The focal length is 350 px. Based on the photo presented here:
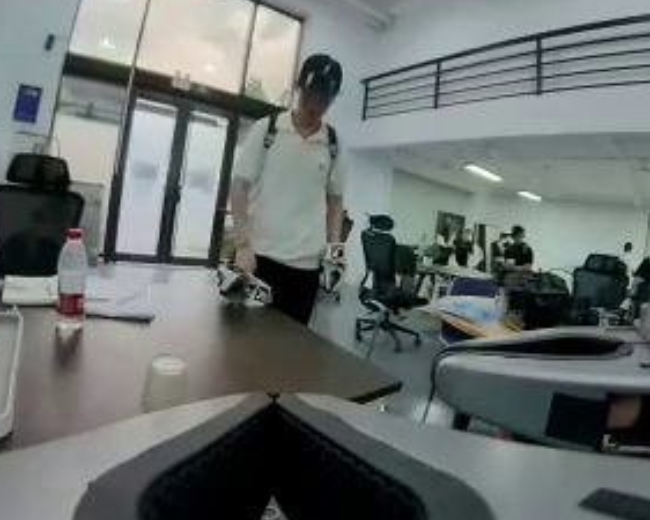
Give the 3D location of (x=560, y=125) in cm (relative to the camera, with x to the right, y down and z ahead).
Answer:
(265.0, -140.1, 341.9)

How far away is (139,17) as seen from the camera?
11.516 ft

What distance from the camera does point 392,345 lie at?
316.6 centimetres

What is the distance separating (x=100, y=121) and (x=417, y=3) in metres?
5.105

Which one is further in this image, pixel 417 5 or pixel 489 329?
pixel 417 5

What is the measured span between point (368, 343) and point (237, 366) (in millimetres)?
2586

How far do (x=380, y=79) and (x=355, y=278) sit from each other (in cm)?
329.6

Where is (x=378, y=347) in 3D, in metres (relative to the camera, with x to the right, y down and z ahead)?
(0.471, 0.769, 3.072)

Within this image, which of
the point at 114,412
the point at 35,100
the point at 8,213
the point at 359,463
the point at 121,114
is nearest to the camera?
the point at 359,463

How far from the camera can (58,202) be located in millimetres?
1497

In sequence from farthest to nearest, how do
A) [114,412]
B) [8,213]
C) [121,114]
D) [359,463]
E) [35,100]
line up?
1. [121,114]
2. [35,100]
3. [8,213]
4. [114,412]
5. [359,463]

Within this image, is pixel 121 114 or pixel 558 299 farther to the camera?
pixel 121 114

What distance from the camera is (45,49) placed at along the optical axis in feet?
8.994

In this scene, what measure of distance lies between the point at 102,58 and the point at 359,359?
4.631 m

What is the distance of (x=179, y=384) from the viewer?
45.9 cm

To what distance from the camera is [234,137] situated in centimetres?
475.1

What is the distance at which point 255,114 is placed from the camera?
484.7 cm

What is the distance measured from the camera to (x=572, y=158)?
12.968ft

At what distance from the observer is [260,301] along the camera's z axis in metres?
1.155

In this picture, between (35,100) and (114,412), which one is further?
(35,100)

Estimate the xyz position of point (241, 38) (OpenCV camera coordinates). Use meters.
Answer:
(-1.160, -3.301, 4.470)

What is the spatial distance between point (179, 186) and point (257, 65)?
2.196m

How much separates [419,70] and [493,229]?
272.7 centimetres
